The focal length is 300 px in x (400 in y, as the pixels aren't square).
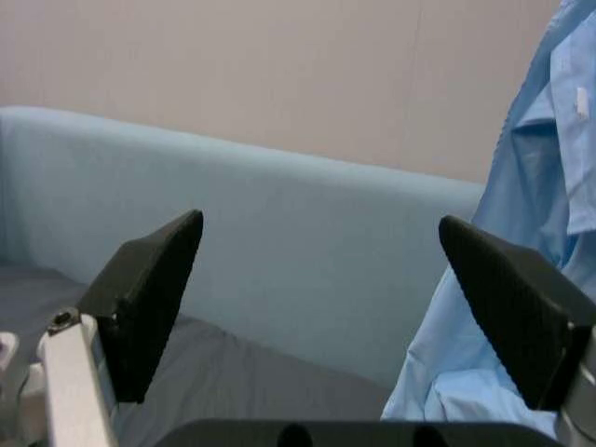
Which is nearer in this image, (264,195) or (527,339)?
(527,339)

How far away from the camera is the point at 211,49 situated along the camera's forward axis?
0.55 metres

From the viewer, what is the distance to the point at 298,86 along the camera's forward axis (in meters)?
0.52

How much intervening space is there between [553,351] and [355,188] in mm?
355

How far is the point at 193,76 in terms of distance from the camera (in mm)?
564

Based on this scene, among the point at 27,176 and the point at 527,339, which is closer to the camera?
the point at 527,339

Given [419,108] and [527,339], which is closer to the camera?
[527,339]

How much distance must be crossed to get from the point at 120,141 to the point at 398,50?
469 mm

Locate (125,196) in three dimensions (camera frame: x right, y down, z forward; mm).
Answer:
(-284, -36, 505)

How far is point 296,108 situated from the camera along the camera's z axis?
1.737ft

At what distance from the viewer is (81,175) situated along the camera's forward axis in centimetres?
51.8

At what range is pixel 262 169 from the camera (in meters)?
0.45

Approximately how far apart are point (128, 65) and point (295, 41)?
0.34 m

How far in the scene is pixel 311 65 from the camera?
1.688ft

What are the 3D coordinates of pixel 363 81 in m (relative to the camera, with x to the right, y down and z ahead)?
(0.115, -0.180, 0.502)

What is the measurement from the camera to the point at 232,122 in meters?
0.56

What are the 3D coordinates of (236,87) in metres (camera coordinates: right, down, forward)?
(-0.106, -0.189, 0.547)

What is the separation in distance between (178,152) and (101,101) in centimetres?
27.7

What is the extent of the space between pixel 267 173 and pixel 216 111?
0.613 ft

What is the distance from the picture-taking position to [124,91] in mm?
601

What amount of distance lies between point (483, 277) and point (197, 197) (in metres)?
0.44
